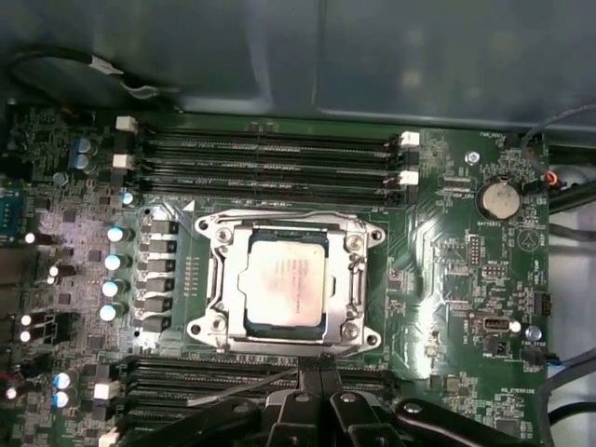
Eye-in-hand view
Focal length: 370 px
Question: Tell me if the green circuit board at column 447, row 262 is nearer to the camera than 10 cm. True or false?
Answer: False.

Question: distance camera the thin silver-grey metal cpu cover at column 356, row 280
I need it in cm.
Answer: 19 cm.

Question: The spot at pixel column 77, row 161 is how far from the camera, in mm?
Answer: 196 mm.

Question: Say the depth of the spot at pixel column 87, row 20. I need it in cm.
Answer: 13 cm.

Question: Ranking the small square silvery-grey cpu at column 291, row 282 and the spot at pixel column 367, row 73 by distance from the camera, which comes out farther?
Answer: The small square silvery-grey cpu at column 291, row 282.

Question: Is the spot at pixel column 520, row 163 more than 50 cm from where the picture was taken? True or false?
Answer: False.

